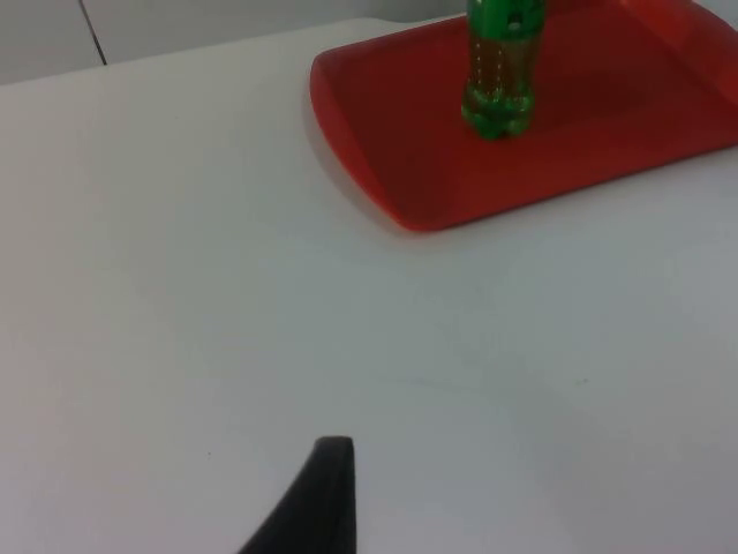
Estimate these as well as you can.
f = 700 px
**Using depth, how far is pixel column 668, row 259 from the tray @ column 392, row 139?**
I'd say 243 mm.

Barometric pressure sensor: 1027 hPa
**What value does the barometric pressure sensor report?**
The barometric pressure sensor reports 1027 hPa.

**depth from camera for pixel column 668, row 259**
The depth is 517 mm.

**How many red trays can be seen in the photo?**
One red tray

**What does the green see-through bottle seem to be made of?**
The green bottle seems to be made of plastic.

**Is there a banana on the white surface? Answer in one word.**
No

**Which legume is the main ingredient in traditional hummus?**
Chickpeas

